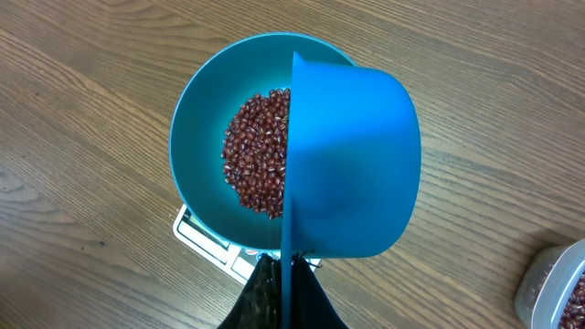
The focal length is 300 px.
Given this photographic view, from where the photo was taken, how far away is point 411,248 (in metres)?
0.292

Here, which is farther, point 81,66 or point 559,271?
point 81,66

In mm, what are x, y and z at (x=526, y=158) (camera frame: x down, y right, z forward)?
(-4, 229, 284)

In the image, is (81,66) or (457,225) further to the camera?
(81,66)

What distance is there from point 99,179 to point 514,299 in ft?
1.517

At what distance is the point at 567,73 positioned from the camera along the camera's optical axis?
0.286 m

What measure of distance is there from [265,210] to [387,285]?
0.143 meters

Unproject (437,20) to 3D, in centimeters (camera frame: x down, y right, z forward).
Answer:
(-15.2, 15.7, 31.3)

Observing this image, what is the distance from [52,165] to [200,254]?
23.0 centimetres

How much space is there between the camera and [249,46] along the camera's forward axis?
24.3 cm

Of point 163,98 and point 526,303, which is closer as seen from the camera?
point 526,303

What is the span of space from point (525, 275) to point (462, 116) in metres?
0.156

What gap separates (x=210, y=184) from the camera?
0.269 m

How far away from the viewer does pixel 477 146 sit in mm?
292

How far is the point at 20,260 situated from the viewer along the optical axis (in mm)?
366

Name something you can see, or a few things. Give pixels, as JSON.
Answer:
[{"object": "bright blue scoop", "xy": [352, 156]}]

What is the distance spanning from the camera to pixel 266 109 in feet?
0.909

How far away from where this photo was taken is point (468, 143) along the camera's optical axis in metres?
0.294
